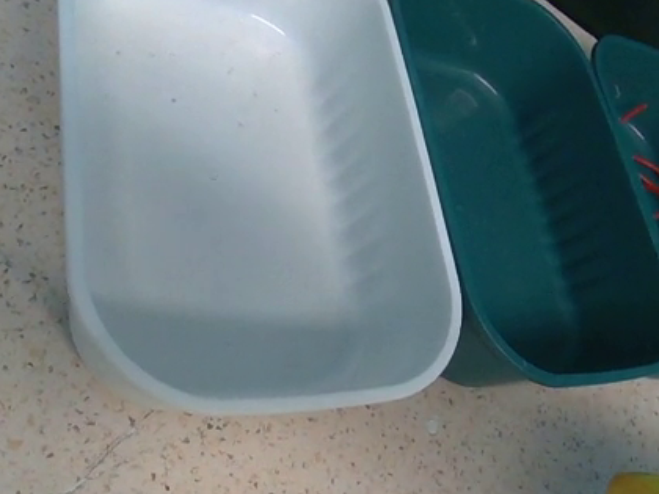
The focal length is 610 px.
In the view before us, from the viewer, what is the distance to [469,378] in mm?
307

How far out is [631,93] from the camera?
0.508 meters

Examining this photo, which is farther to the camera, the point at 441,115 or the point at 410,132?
the point at 441,115

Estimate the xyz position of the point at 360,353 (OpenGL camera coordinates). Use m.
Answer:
(0.014, -0.051, -0.293)

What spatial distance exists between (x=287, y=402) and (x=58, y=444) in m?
0.092

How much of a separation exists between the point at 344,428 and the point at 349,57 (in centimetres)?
19.5

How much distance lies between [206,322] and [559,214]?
25.8 cm

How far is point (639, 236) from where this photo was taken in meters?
0.373

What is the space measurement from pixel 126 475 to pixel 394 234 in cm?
16.1

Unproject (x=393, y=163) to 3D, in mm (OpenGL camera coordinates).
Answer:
(31, 40, -303)

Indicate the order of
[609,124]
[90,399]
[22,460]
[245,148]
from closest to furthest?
[22,460]
[90,399]
[245,148]
[609,124]

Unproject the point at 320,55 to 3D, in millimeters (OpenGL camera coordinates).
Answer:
(-5, 108, -354)

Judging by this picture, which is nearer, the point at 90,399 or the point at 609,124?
the point at 90,399

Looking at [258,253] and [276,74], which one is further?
[276,74]

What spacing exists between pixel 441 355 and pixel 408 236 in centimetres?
6.4

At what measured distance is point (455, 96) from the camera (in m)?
0.431

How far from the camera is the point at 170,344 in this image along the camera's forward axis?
25.6cm

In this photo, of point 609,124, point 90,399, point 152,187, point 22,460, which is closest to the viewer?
point 22,460

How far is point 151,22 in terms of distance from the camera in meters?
0.318

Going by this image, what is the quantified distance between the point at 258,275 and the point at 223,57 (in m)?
0.127

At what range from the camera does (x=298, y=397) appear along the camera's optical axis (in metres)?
0.208

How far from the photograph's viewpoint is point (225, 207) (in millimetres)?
298

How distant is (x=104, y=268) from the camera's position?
0.253 meters
